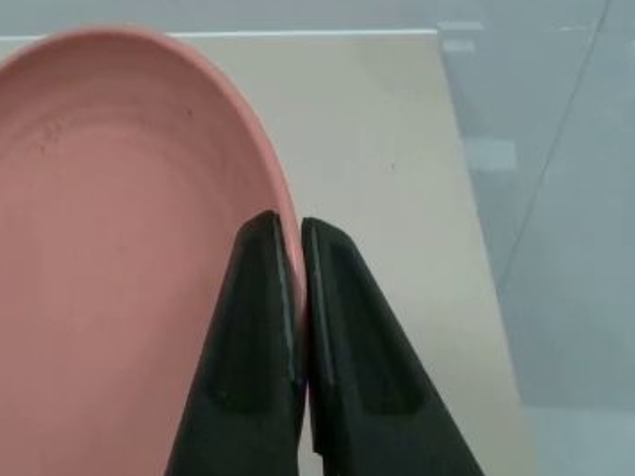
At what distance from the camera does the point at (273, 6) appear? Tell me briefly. Measured from the camera, the point at (273, 6) is 57.0 centimetres away.
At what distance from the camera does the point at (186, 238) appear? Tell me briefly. Measured from the camera, the point at (186, 238) is 15.1 centimetres away.
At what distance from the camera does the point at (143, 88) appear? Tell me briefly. Measured from the camera, the point at (143, 88) is 16.0 centimetres away.
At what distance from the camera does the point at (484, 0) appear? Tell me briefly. Measured from the camera, the point at (484, 0) is 56.3 centimetres away.
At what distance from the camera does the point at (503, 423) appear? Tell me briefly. Measured from the camera, the point at (503, 423) is 34.4 centimetres away.
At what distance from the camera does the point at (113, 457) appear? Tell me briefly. Measured from the camera, the point at (113, 457) is 14.5 centimetres away.
